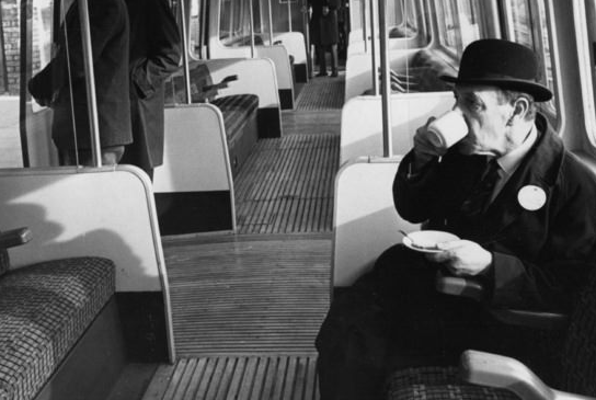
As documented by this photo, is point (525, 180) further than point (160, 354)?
No

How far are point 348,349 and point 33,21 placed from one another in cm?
229

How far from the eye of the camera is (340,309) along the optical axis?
2805 millimetres

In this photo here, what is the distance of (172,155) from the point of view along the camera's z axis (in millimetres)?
5540

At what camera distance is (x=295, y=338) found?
3.84m

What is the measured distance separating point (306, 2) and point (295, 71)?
111 centimetres

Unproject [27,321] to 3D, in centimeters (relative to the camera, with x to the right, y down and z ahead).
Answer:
(-87, 39, 291)

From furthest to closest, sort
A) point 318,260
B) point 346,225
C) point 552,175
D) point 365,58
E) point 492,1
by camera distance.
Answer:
point 365,58 > point 492,1 > point 318,260 > point 346,225 > point 552,175

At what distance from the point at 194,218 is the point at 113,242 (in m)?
1.97

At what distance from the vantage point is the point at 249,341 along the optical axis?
3.84m

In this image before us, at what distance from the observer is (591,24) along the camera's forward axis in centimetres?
378

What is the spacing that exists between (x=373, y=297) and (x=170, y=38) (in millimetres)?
2221

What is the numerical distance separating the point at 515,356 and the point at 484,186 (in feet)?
1.60

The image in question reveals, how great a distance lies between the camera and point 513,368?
1791 millimetres

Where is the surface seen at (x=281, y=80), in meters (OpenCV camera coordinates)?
(-0.21, -1.45, 10.88)

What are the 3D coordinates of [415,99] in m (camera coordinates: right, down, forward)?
(0.64, -0.55, 4.94)

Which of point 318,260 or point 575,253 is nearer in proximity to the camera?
point 575,253

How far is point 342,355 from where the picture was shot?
8.64 feet

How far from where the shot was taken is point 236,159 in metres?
6.90

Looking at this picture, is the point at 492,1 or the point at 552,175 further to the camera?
the point at 492,1

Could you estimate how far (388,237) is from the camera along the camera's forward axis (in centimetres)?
327

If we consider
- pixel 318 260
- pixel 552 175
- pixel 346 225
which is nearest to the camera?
pixel 552 175

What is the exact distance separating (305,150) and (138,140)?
370cm
